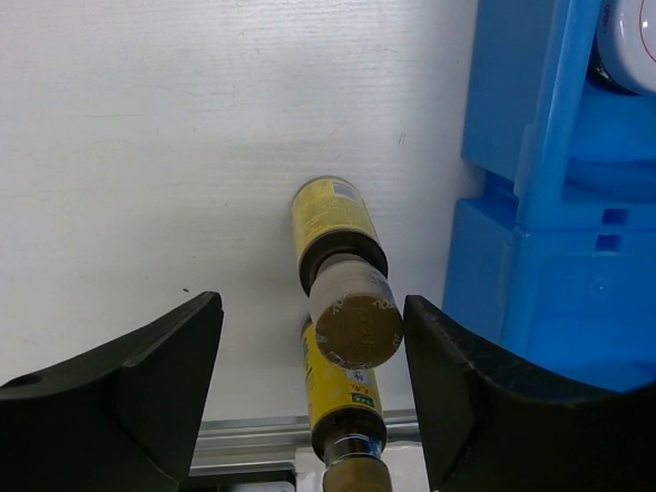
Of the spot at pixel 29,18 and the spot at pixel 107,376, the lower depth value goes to the spot at pixel 107,376.
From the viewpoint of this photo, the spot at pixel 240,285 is 29.1 cm away.
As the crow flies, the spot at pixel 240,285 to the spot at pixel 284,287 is 3.0 cm.
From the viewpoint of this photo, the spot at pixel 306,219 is 21.0 cm away.
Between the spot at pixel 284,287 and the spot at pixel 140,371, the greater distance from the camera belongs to the spot at pixel 284,287.
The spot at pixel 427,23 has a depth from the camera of 24.6 cm.
